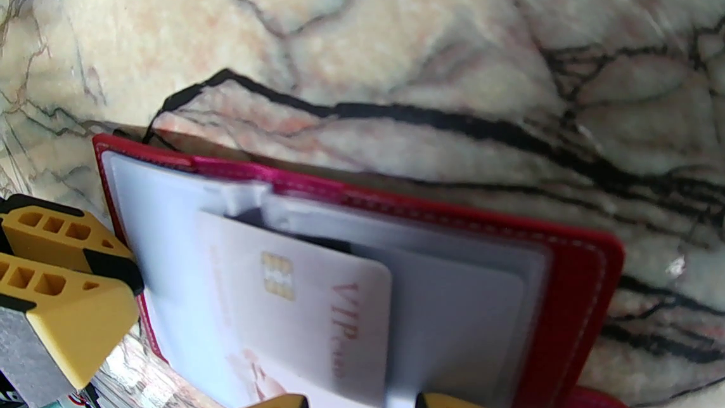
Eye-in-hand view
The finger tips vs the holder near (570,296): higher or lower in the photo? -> lower
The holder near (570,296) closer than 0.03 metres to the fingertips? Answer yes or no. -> no
